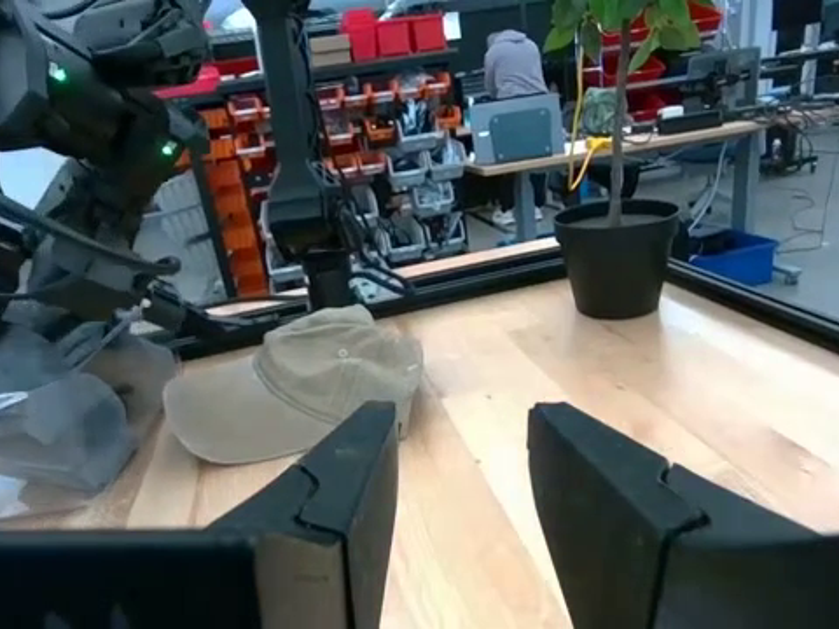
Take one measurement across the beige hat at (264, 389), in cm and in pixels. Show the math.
True size: about 19.9 cm
Edges: (164, 406), (421, 363)
Size in pixels = sqrt((421 - 164)^2 + (406 - 363)^2) = 261 px
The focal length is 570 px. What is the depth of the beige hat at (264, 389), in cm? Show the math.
Distance = focal length * true size / size in pixels = 570 * 19.9 / 261 = 43.5 cm
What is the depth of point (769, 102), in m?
2.642
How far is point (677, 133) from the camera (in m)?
2.305
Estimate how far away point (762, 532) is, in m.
0.057
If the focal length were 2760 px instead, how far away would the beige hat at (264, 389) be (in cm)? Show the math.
Distance = focal length * true size / size in pixels = 2760 * 19.9 / 261 = 210.4 cm
